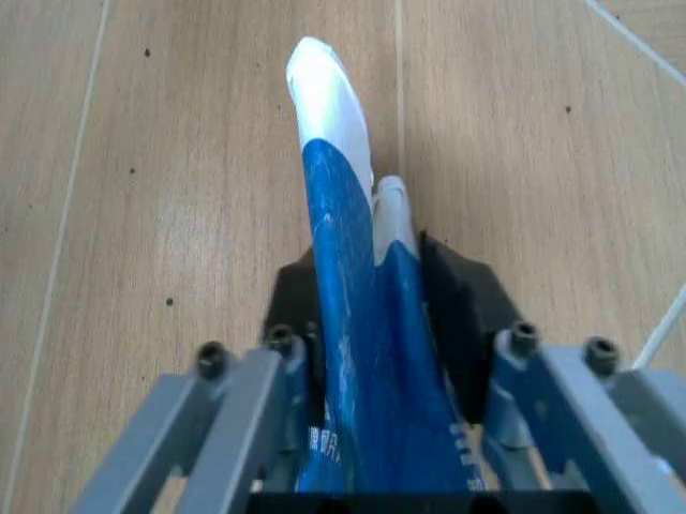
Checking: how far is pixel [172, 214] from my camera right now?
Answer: From the lens, pixel [172, 214] is about 16.9 centimeters away.
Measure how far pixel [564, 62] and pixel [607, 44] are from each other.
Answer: The straight-line distance between pixel [564, 62] and pixel [607, 44] is 2.2 centimeters.
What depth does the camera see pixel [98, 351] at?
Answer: The camera is separated from pixel [98, 351] by 15.8 centimeters.
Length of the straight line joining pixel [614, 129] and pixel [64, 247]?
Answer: A string stretched from pixel [614, 129] to pixel [64, 247] would measure 26.4 centimeters.
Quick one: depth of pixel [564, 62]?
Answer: The estimated depth of pixel [564, 62] from the camera is 16.6 centimeters.
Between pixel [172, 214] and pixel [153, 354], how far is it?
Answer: The estimated distance from pixel [172, 214] to pixel [153, 354] is 5.0 centimeters.
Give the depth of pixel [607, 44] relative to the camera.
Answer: The depth of pixel [607, 44] is 16.6 centimeters.
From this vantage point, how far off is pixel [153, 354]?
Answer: The camera sees pixel [153, 354] at a depth of 15.7 centimeters.
